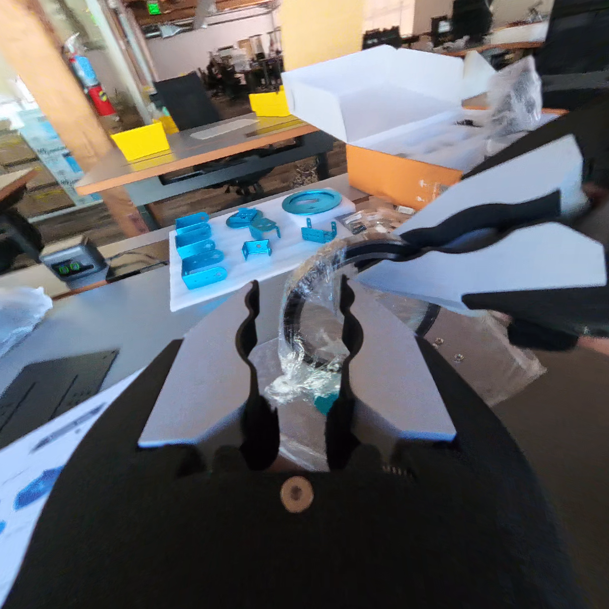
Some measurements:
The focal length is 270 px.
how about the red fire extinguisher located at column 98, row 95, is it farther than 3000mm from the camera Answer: No
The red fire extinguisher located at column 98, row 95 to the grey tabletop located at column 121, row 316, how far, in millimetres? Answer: 2380mm
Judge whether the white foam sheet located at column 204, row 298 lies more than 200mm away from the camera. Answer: Yes
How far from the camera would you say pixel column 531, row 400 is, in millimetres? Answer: I'd say 230mm.
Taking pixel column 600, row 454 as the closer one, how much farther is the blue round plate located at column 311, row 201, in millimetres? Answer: 349mm.
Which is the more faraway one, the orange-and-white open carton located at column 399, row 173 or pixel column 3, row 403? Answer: The orange-and-white open carton located at column 399, row 173, it's more distant.
